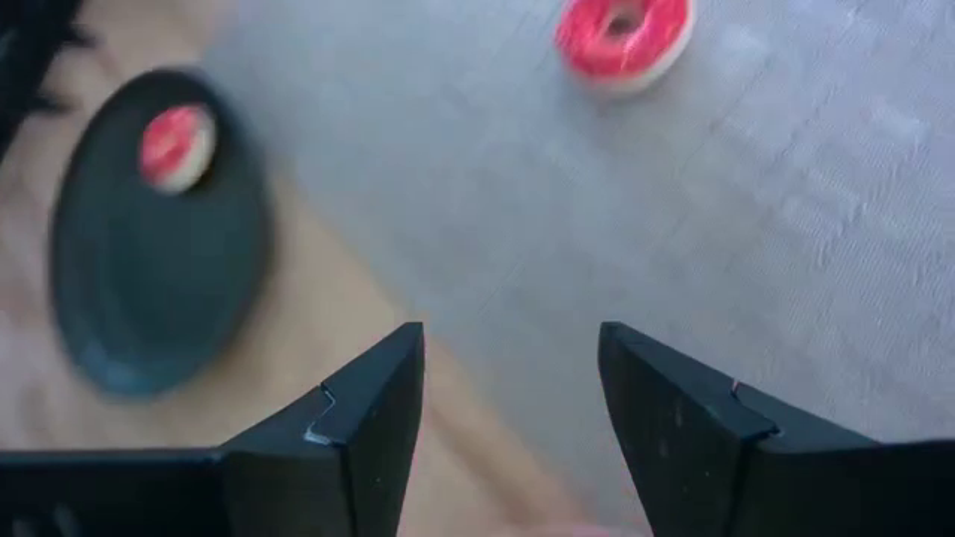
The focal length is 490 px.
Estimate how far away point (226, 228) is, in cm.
27.8
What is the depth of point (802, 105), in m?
0.170
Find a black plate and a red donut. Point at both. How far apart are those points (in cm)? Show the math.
Black plate: pixel (157, 255), depth ≈ 30.1 cm
Red donut: pixel (621, 38), depth ≈ 18.5 cm
Difference in the image plane ≈ 26.6 cm
Depth difference = 30.1 - 18.5 = 11.6 cm
Distance = √(difference in the image plane² + depth difference²) = √(26.6² + 11.6²) = 29.0 cm
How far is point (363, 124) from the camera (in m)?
0.253
